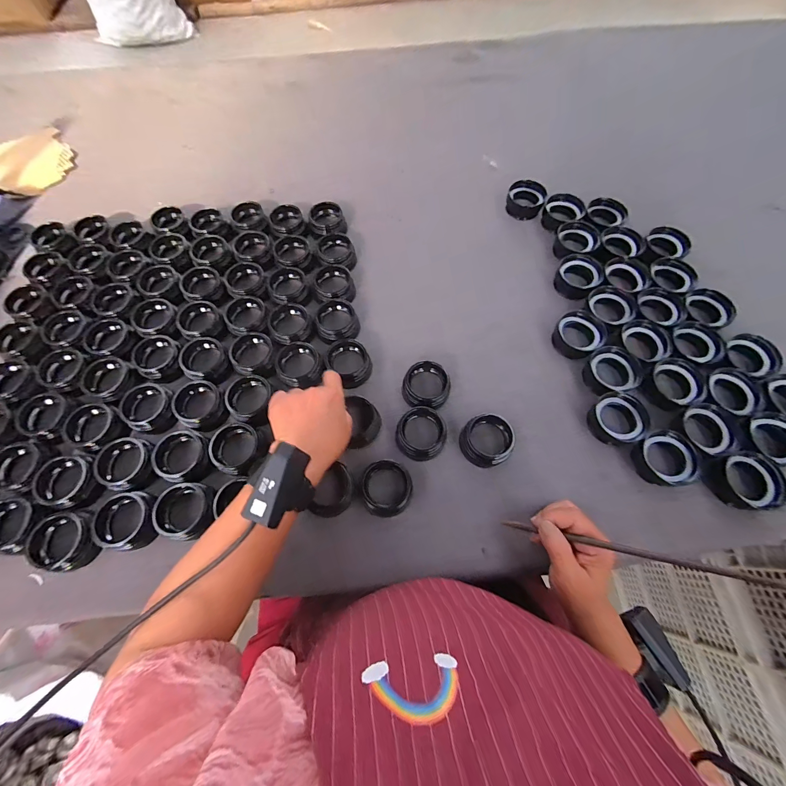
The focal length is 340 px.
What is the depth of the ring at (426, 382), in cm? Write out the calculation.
Edge pixels: (401, 385), (451, 385)
True size ≈ 6.9 cm
Size in the image = 451 - 401 = 50 px
Distance from the camera = focal length * true size / size in the image = 340 * 6.9 / 50 = 46.9 cm
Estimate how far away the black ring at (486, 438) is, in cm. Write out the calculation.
Edge pixels: (458, 441), (514, 442)
True size ≈ 7.2 cm
Size in the image = sqrt((514 - 458)^2 + (442 - 441)^2) = 56 px
Distance from the camera = focal length * true size / size in the image = 340 * 7.2 / 56 = 43.7 cm
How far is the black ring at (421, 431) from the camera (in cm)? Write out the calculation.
Edge pixels: (421, 407), (421, 461)
True size ≈ 7.3 cm
Size in the image = 461 - 407 = 54 px
Distance from the camera = focal length * true size / size in the image = 340 * 7.3 / 54 = 46.0 cm
